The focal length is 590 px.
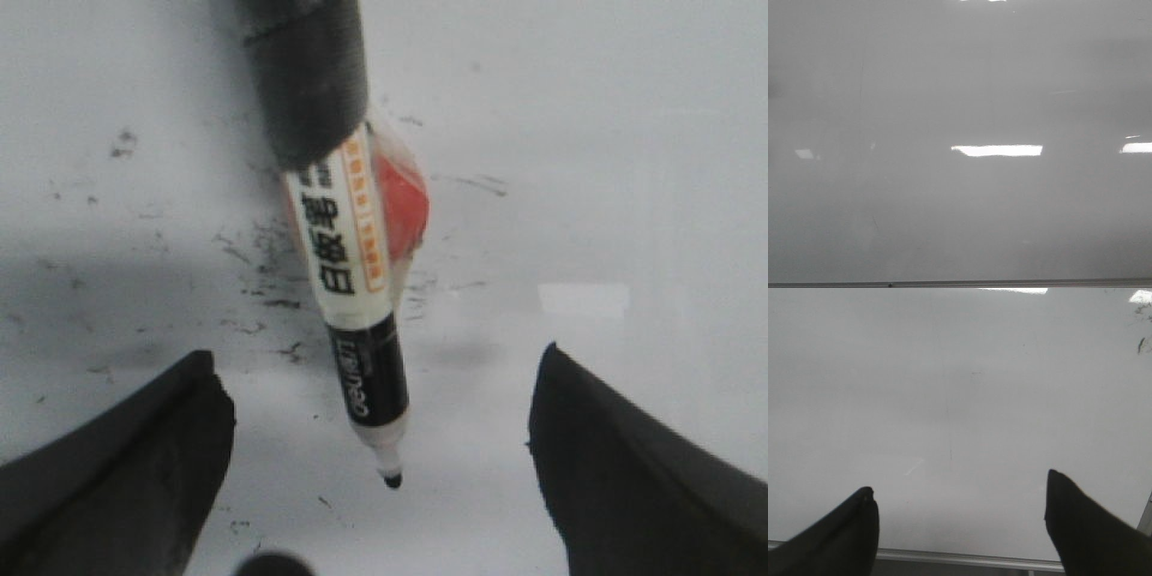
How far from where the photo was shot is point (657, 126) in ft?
0.40

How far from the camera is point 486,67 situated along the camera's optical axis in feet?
0.38

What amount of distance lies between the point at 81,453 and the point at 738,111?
13.2cm

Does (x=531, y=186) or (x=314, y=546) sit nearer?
(x=531, y=186)

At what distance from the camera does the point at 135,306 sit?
5.73 inches

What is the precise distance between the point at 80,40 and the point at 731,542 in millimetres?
126

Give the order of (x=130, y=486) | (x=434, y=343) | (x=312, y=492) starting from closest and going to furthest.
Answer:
1. (x=130, y=486)
2. (x=434, y=343)
3. (x=312, y=492)

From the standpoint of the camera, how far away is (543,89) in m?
0.12

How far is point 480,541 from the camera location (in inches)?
8.15

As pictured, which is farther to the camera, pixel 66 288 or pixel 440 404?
pixel 440 404

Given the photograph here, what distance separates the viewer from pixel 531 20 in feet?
0.36

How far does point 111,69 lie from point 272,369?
0.08 metres

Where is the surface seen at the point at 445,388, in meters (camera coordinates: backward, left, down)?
(-0.165, -0.017, 0.035)

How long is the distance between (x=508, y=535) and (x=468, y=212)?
0.13 meters

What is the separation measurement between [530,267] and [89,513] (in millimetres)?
104

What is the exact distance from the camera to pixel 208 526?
0.646ft

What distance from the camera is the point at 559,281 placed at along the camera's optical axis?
0.14 metres

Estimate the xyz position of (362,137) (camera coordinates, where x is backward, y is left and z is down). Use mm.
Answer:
(-98, 4, -21)

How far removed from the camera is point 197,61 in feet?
0.37

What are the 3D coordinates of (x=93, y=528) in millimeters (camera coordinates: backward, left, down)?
(-70, 35, 32)

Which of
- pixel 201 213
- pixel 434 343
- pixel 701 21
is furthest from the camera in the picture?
pixel 434 343

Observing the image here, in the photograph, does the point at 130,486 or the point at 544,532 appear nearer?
the point at 130,486
